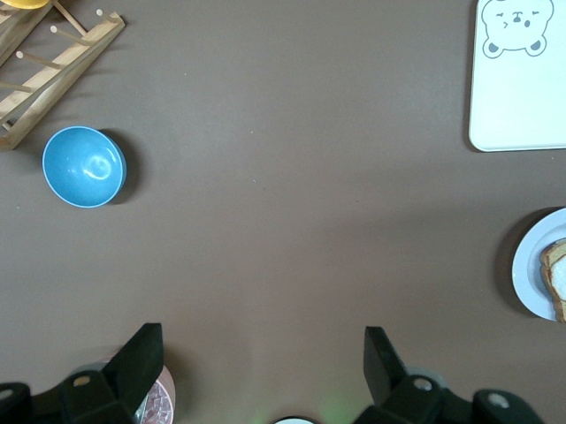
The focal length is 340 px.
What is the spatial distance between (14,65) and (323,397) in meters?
0.844

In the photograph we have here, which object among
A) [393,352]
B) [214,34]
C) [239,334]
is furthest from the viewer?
[239,334]

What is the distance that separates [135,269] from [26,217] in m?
0.223

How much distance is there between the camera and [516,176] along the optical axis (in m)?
0.615

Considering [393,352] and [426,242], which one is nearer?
[393,352]

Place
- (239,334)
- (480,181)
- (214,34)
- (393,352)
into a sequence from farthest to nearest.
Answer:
(239,334) → (480,181) → (214,34) → (393,352)

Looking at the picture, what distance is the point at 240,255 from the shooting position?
0.648 meters

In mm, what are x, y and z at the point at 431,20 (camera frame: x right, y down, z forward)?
(243, -326, 567)

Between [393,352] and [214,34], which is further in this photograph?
[214,34]

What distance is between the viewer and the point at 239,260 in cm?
65.0

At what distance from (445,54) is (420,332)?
1.689ft

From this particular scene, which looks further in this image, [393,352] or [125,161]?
[125,161]

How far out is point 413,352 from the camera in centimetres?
68.2

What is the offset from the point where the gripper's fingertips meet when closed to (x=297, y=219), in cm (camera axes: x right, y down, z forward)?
(3.2, -5.5, 47.0)

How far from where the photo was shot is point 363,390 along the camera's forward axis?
0.699 meters

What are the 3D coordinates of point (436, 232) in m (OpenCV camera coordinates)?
(0.280, 0.032, 0.636)

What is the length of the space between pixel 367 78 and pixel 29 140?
611mm

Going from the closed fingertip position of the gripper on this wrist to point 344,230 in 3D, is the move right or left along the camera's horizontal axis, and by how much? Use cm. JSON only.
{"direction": "right", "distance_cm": 11.9}

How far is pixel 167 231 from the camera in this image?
0.641 meters

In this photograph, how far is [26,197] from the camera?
0.631 meters

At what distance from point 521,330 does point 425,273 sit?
0.761 ft

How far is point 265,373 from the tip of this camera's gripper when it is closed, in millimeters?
591

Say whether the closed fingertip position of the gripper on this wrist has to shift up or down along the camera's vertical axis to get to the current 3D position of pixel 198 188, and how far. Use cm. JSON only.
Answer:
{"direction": "up", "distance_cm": 11.2}

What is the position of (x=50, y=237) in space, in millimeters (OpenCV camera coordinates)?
(-447, 41, 646)

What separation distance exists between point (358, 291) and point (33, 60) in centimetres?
64.8

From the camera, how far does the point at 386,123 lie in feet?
1.968

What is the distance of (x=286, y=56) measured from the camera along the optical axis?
580 mm
